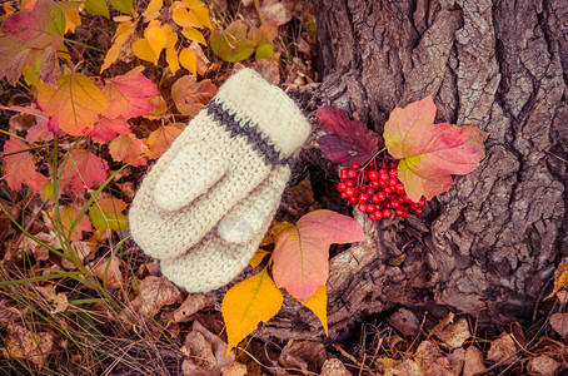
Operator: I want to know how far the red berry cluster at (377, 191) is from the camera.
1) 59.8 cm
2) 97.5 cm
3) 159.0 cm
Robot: 1) 59.8 cm
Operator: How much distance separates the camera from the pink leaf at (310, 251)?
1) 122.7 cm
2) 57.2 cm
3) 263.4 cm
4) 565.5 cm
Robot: 2) 57.2 cm
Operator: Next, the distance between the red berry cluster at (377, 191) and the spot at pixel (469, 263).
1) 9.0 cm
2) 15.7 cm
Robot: 2) 15.7 cm
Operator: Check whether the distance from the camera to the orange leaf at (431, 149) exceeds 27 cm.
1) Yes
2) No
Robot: 1) Yes
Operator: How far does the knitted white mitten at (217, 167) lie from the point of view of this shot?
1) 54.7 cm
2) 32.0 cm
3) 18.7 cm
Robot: 1) 54.7 cm
